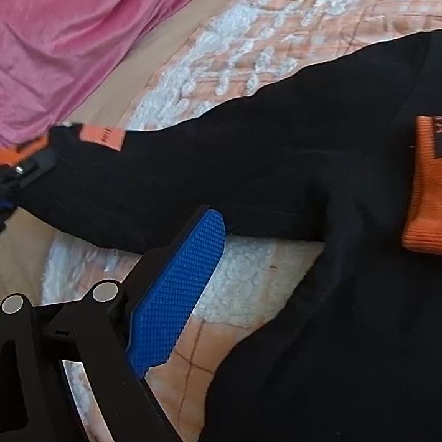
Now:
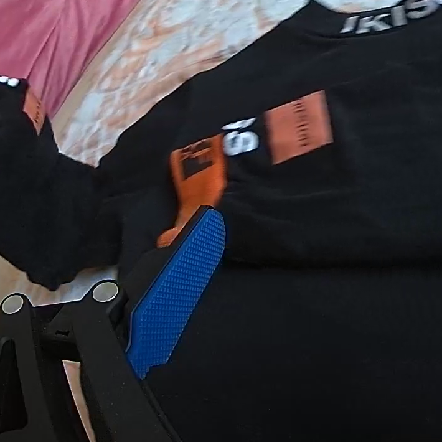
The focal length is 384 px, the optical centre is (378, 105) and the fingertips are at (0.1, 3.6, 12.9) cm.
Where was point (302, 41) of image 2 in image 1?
out of view
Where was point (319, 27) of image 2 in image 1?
out of view
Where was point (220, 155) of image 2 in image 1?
out of view
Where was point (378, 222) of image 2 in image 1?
out of view
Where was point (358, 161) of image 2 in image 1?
out of view
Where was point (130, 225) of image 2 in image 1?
[338, 195]
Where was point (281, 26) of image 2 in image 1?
out of view
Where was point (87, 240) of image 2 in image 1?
[244, 200]
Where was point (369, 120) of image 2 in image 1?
out of view
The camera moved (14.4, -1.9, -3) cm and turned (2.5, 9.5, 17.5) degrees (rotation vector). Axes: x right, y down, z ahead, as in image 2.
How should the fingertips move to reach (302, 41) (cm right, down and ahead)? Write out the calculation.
Match in image 1: out of view, so can't triangulate
Estimated depth ≈ 29.8 cm
Right of the camera ≈ -6.0 cm
Down from the camera ≈ -5.1 cm
From the fingertips = (right, down, depth) - fingertips = (-6.0, -5.1, 29.8) - (0.1, 3.6, 12.9) = (-6.1, -8.7, 16.9) cm
Would closing now pinch that exact spot? no
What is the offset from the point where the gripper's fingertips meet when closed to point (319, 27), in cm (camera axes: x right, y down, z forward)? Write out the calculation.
Match in image 1: out of view, so can't triangulate
Estimated depth ≈ 30.1 cm
Right of the camera ≈ -4.8 cm
Down from the camera ≈ -6.2 cm
From the fingertips = (right, down, depth) - fingertips = (-4.8, -6.2, 30.1) - (0.1, 3.6, 12.9) = (-4.9, -9.8, 17.2) cm
Would closing now pinch that exact spot? no
